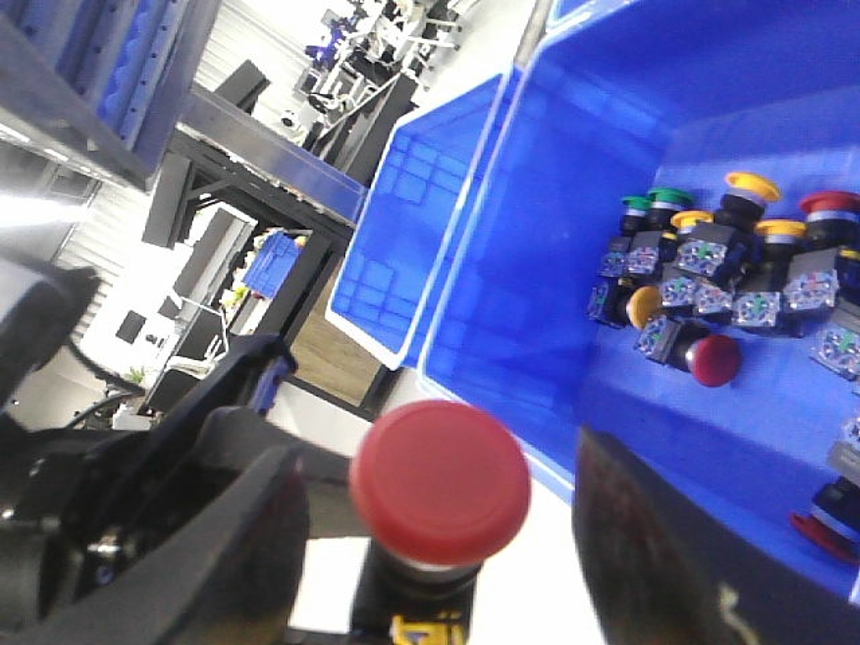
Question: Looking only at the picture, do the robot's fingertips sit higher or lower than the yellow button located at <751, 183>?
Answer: lower

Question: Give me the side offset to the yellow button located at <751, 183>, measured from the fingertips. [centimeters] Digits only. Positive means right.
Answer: 22.0

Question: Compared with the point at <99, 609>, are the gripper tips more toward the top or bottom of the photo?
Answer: top

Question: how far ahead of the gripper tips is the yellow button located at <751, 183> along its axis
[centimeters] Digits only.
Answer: 35.1

